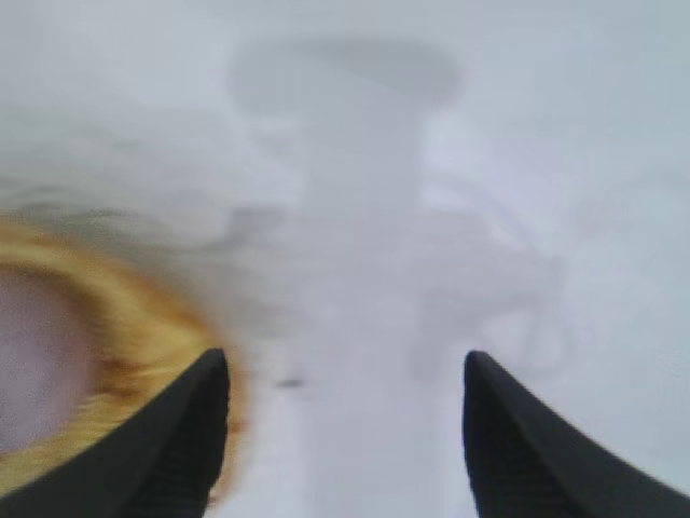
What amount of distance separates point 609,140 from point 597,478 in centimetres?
19.5

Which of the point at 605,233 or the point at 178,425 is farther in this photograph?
the point at 605,233

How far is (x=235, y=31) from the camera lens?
0.765 ft

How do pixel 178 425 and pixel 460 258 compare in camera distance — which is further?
pixel 460 258

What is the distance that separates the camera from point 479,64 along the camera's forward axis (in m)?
0.234

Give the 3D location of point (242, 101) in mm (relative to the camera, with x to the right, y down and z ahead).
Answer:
(-46, -62, 238)

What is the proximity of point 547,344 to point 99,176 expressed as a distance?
0.211m

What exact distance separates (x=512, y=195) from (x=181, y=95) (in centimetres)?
14.9

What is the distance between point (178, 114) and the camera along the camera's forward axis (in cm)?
23.8

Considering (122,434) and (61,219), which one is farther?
(61,219)

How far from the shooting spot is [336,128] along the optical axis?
23.7cm

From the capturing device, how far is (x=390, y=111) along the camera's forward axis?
0.237 metres

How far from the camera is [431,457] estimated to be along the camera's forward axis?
0.860 ft

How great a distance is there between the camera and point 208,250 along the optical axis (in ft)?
0.811

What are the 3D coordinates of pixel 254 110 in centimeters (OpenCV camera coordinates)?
(-4.0, -5.9, 23.9)

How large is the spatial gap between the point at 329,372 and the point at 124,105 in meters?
0.148

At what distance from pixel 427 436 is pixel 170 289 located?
0.448 feet

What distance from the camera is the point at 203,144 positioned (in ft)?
0.789

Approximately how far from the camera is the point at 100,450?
0.081 meters

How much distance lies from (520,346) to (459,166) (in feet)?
0.283

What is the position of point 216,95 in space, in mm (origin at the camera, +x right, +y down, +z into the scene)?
(-57, -65, 238)
